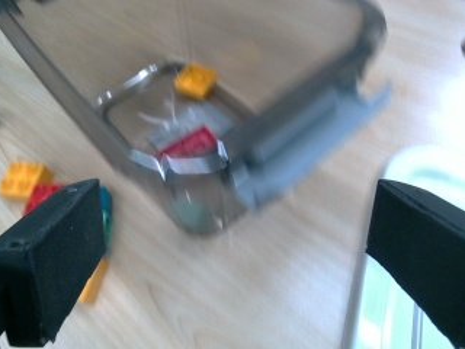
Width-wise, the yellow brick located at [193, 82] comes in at 36 millimetres.
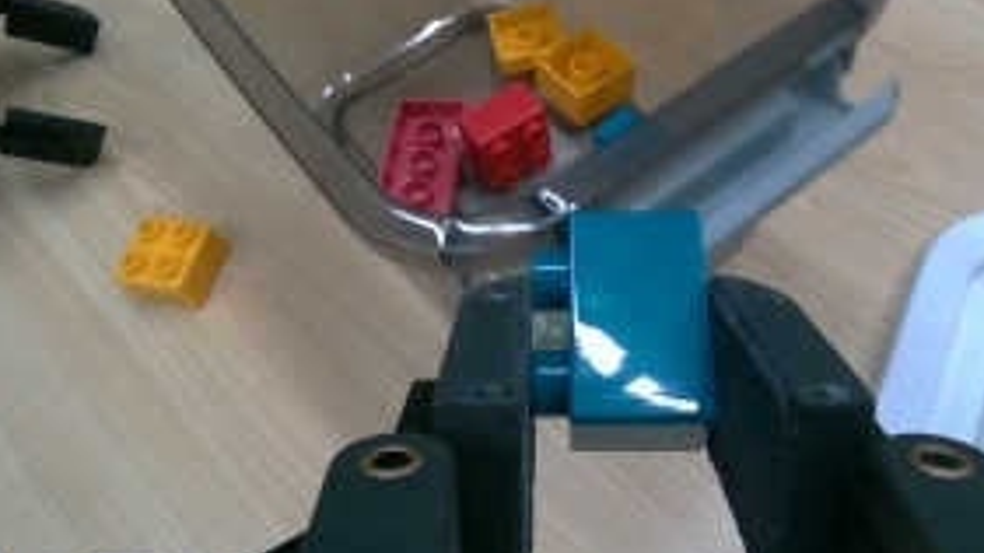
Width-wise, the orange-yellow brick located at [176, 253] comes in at 37 millimetres.
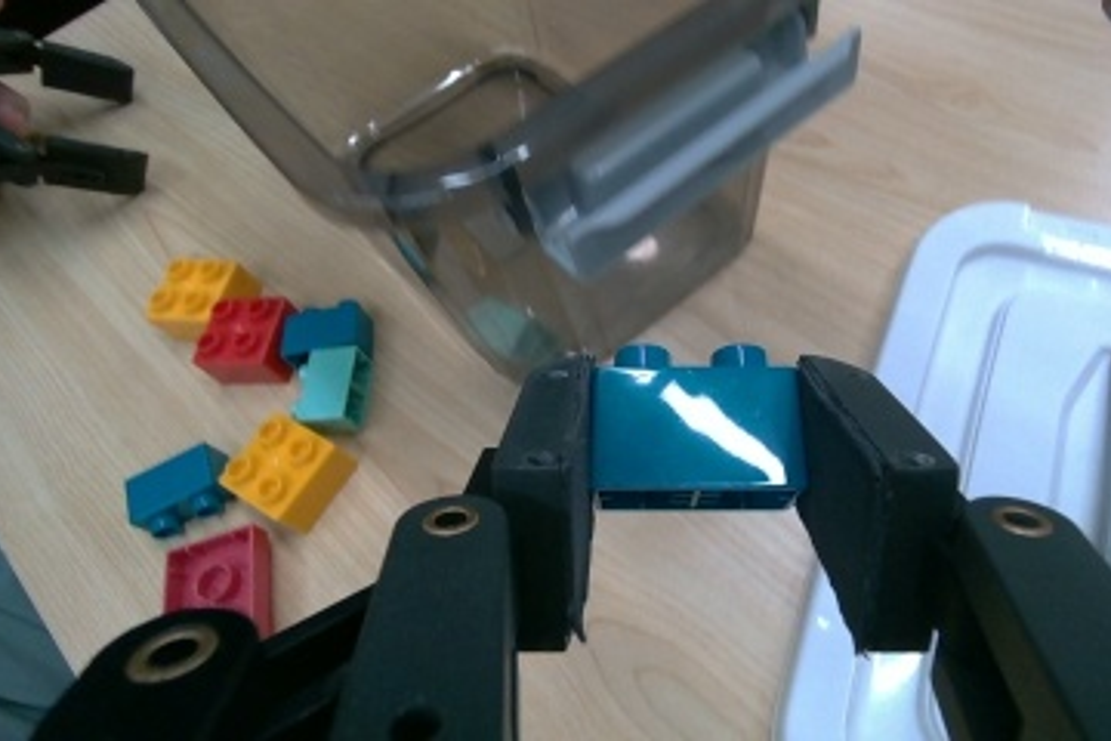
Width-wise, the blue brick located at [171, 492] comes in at 23 millimetres.
